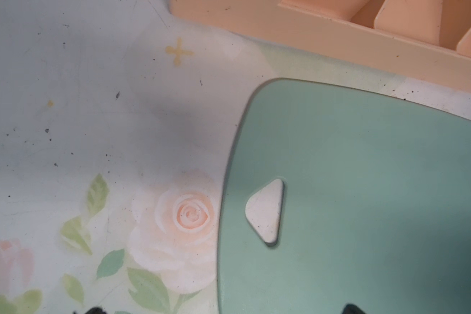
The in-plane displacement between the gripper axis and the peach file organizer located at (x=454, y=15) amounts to 0.20 m right and 0.10 m up.
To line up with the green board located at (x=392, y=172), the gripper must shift right.
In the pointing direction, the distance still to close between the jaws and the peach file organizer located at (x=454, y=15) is 0.18 m.
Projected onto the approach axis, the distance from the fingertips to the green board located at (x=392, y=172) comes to 0.15 m.
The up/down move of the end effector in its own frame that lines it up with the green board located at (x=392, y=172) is 0.03 m down.
